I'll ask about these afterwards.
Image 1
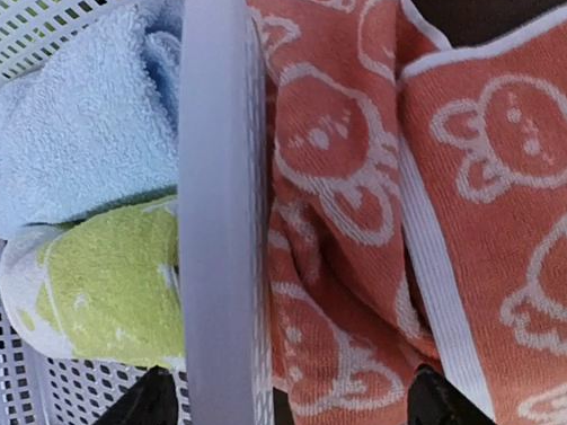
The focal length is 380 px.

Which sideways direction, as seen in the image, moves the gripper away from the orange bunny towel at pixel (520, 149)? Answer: left
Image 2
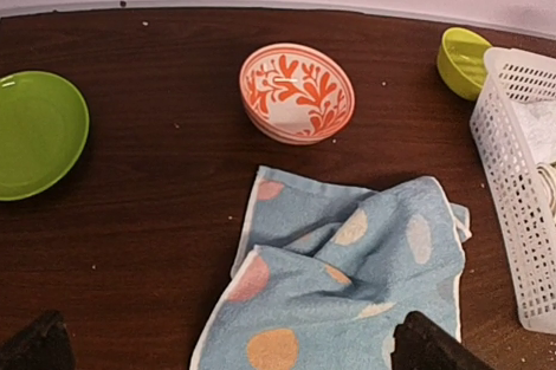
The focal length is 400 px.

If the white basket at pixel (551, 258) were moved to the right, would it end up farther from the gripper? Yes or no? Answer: yes
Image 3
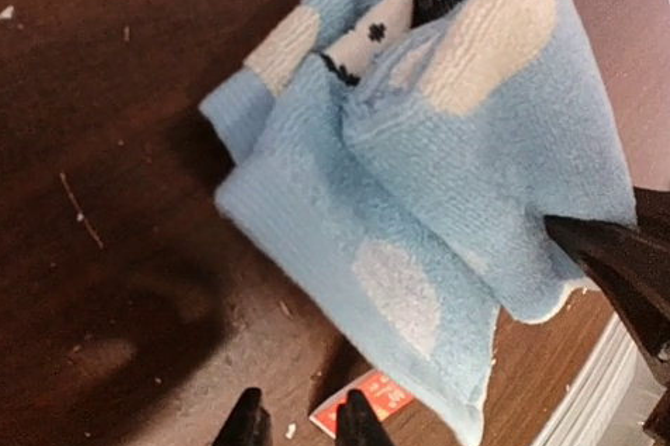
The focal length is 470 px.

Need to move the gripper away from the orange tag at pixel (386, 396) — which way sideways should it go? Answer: left
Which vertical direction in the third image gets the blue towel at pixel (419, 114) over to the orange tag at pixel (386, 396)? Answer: down
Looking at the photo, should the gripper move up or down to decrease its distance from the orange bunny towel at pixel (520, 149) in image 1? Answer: up
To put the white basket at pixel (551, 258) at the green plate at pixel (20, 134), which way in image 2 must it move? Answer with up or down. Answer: up
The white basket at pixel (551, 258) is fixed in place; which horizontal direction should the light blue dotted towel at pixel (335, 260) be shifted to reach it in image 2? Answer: right
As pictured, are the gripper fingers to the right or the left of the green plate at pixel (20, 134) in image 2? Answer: right
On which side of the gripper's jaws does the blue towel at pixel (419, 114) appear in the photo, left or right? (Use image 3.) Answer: right
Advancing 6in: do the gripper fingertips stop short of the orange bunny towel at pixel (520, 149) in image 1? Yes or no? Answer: no
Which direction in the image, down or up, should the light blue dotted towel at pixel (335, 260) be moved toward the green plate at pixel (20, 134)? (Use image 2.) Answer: up
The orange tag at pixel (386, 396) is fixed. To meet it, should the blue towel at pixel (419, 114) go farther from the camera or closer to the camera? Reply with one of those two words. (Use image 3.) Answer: farther
